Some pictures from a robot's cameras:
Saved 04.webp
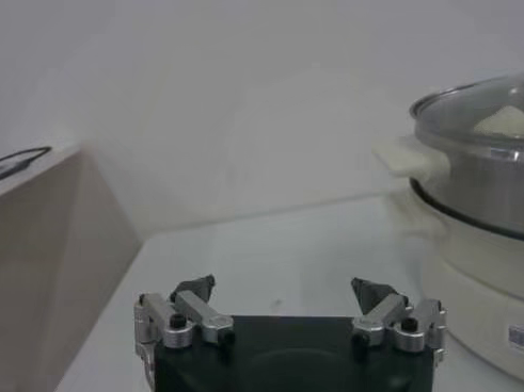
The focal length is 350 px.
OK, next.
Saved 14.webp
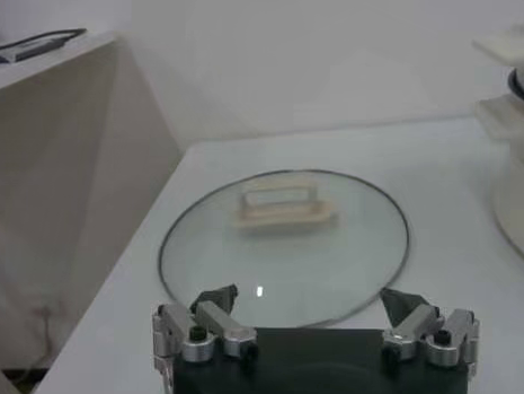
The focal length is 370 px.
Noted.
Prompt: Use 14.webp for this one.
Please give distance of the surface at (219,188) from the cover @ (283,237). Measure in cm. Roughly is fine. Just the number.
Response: 16

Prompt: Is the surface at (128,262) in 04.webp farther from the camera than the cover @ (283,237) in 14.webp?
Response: yes

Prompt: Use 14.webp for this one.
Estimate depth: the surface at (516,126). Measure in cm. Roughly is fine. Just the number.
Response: 27

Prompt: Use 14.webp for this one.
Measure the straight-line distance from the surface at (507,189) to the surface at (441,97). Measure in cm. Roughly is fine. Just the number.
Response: 30

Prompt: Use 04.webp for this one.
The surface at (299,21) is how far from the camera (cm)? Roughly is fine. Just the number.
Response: 56

